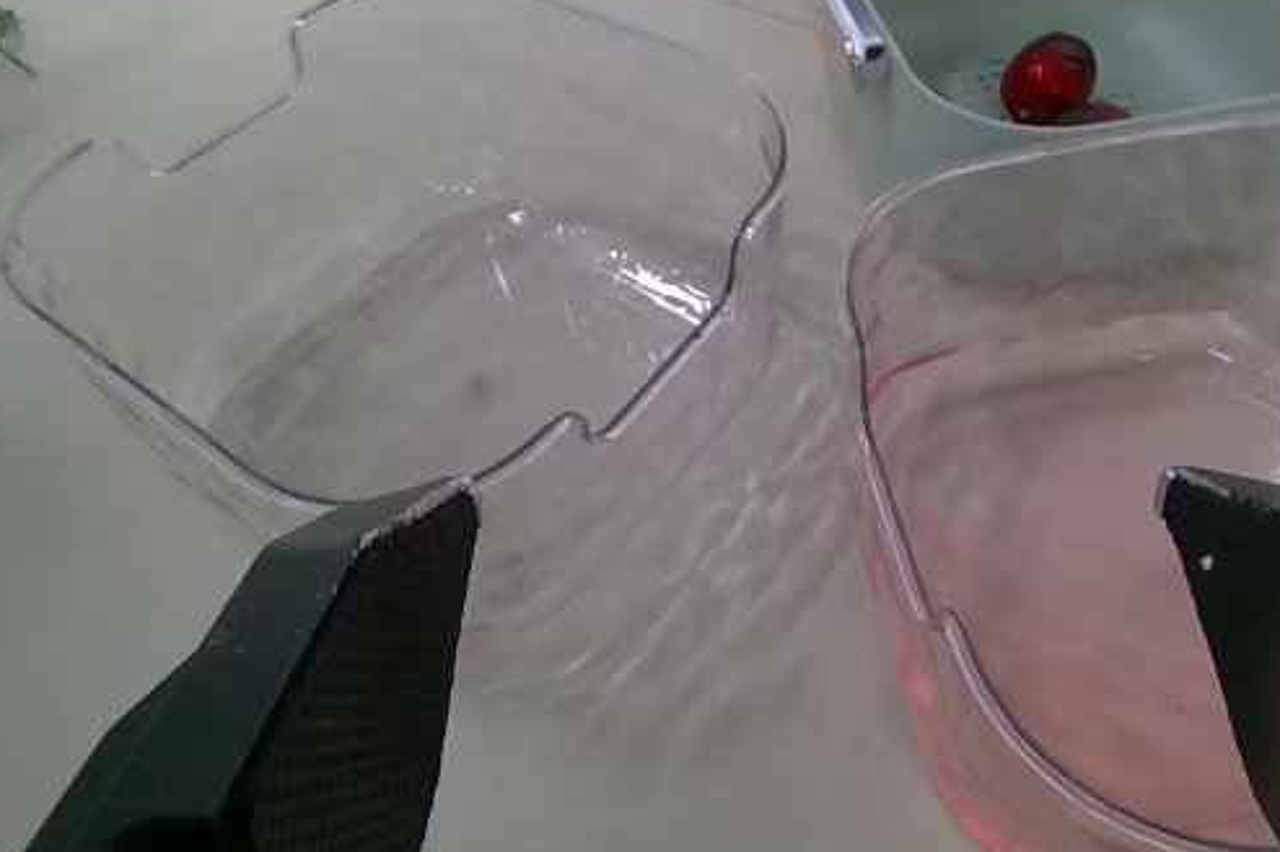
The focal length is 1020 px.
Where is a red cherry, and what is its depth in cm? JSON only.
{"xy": [1050, 76], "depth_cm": 31.6}
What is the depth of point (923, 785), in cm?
21.3
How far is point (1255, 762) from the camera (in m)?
0.086
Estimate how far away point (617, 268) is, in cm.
31.5
